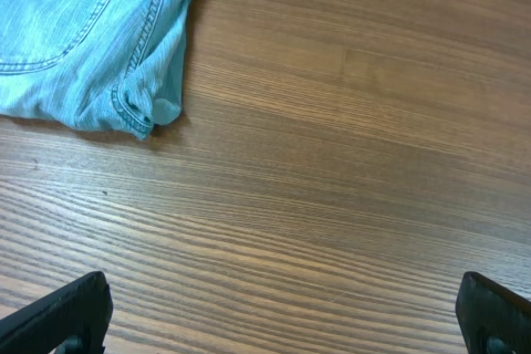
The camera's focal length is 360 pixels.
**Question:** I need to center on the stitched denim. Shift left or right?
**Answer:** left

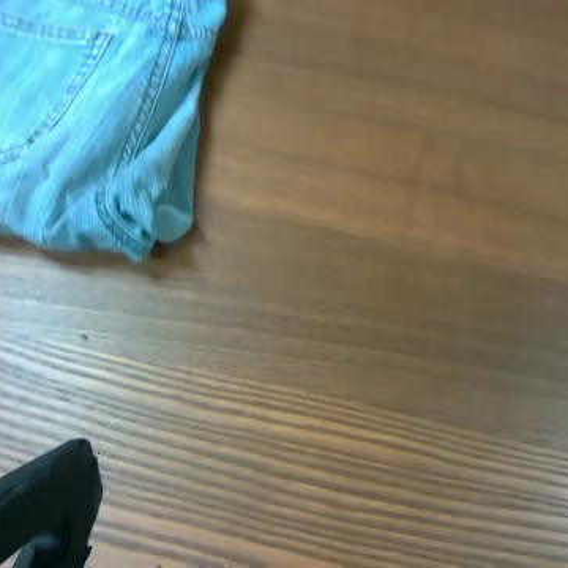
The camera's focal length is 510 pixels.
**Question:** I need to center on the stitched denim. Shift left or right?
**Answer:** left

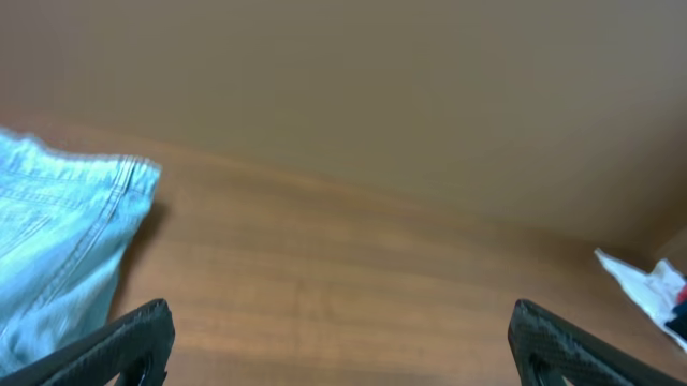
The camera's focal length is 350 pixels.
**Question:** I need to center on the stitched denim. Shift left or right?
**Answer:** left

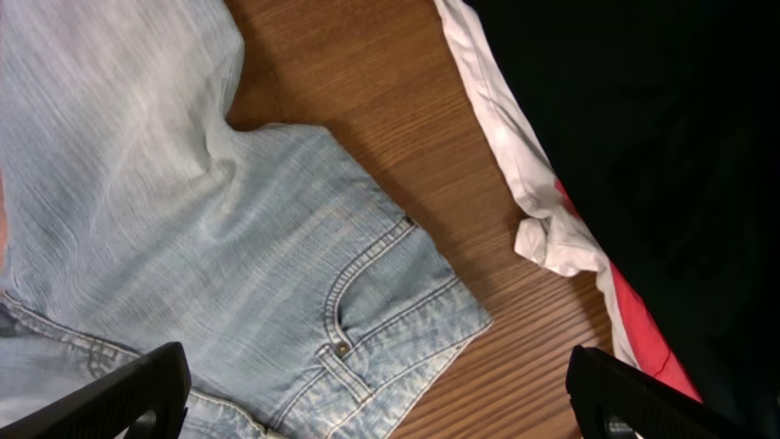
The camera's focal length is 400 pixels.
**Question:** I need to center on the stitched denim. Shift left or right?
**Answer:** left

